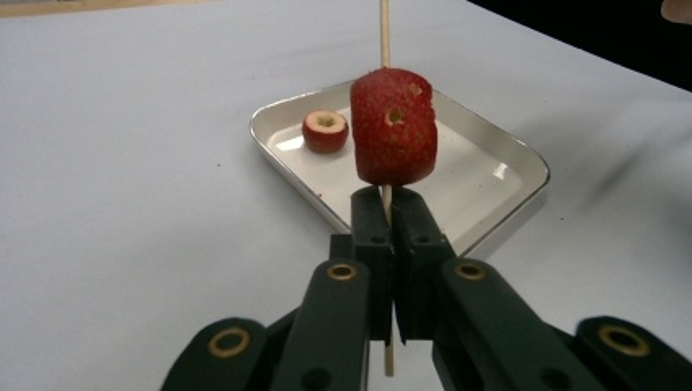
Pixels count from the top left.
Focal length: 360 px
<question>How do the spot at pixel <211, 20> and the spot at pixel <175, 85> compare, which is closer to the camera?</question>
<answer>the spot at pixel <175, 85></answer>
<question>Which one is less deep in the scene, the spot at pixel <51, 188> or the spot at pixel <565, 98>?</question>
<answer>the spot at pixel <51, 188></answer>
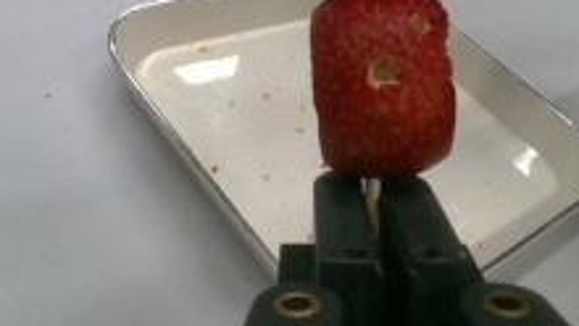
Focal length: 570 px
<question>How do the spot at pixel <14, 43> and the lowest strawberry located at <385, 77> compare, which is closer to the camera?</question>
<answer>the lowest strawberry located at <385, 77></answer>
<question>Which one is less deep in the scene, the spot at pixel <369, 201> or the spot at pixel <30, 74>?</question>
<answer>the spot at pixel <369, 201></answer>
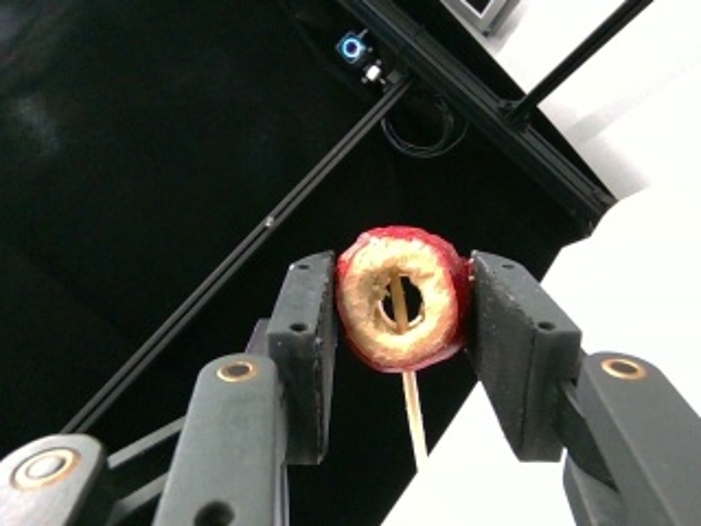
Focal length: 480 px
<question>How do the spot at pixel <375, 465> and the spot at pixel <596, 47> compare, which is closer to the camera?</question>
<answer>the spot at pixel <596, 47></answer>
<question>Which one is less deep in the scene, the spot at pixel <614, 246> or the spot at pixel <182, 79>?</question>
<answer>the spot at pixel <614, 246></answer>
